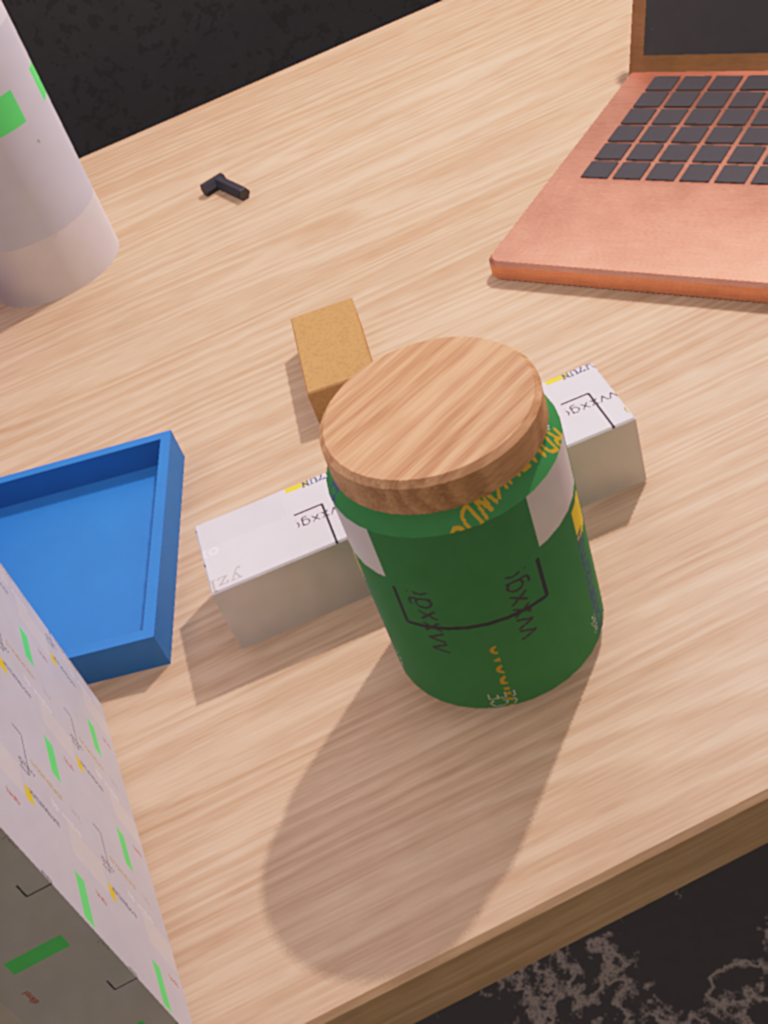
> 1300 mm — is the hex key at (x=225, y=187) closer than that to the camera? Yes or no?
Yes
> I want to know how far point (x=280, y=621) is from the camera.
Around 495 mm
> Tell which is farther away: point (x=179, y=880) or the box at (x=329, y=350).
The box at (x=329, y=350)
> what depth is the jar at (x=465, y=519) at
Around 375 mm
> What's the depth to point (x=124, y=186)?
Around 855 mm
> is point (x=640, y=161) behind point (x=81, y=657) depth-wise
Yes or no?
Yes
